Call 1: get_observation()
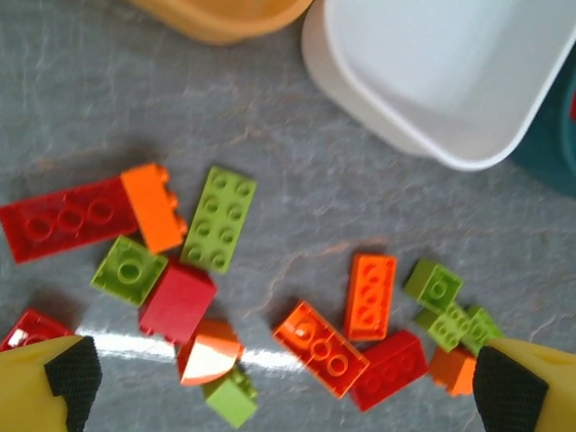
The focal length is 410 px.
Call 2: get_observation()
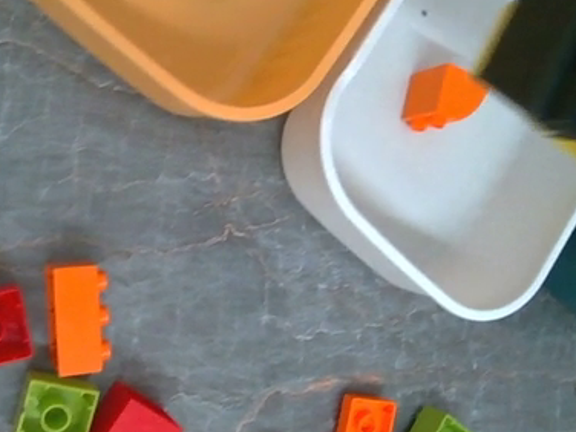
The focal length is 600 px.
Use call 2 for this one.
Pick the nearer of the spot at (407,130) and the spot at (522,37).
The spot at (522,37).
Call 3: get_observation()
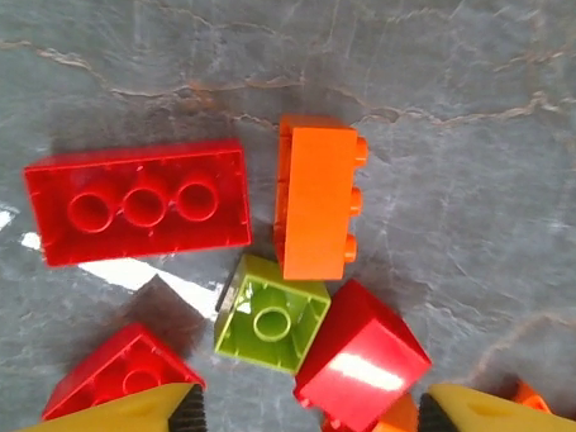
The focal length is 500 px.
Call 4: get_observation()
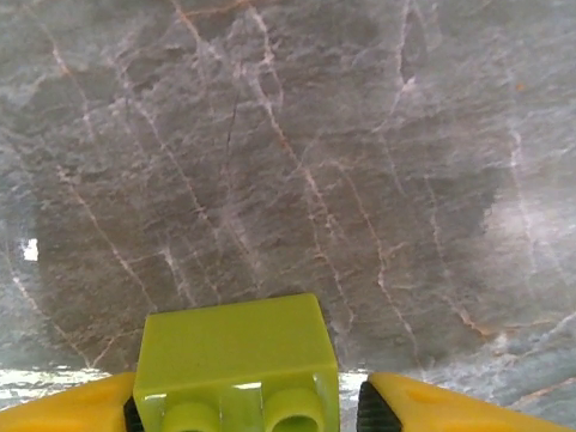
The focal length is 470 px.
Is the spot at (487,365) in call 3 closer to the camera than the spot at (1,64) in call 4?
Nope.
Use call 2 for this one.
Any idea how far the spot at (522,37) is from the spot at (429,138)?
13.0 cm.
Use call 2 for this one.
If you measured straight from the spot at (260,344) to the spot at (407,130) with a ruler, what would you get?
15.5 cm.
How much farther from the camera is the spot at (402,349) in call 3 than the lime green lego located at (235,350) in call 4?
9.3 cm.
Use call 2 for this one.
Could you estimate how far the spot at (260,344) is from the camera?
33.0 cm.
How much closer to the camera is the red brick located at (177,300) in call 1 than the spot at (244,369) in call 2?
9.2 cm.
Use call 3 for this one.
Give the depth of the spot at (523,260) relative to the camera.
20.3 cm.
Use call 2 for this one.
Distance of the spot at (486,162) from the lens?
40.5 cm.
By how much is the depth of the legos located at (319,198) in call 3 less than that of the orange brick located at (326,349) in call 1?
13.1 cm.
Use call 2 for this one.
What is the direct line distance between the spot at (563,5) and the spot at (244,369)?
22.2 cm.
